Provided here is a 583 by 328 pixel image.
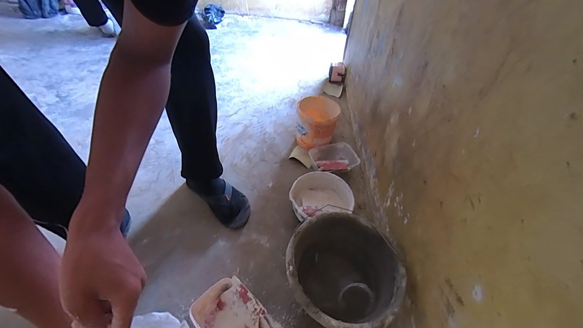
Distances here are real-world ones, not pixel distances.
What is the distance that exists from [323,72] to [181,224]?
6.118 feet

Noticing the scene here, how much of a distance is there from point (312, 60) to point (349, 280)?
2.019 meters

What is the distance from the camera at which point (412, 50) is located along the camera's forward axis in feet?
1.983

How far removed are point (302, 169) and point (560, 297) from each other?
722 mm

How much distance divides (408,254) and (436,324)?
14.2 cm

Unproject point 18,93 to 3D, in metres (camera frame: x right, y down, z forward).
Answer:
(-0.476, -0.124, 0.431)

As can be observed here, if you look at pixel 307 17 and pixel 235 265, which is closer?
pixel 235 265

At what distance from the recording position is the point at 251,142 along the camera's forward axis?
1.016 m

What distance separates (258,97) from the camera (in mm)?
1249

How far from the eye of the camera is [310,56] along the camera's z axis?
86.94 inches

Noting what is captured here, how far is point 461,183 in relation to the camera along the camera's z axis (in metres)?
0.412

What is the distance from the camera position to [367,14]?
1021 millimetres

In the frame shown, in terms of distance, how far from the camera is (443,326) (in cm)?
43.3

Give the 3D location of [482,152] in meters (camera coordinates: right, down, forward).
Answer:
(0.285, -0.017, 0.369)

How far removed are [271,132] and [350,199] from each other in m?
0.473

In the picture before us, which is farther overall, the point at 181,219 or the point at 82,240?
the point at 181,219

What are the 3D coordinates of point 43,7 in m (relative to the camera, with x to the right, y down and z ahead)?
(-1.812, -1.145, 1.808)

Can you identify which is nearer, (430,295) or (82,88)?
(430,295)

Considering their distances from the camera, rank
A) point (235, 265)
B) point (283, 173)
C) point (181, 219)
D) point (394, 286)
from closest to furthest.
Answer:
point (394, 286) → point (235, 265) → point (181, 219) → point (283, 173)

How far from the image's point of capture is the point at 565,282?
25.6 cm

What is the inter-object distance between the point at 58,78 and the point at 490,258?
5.887 ft

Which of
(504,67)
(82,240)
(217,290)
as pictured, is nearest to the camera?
(82,240)

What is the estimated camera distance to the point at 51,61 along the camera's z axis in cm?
133.5
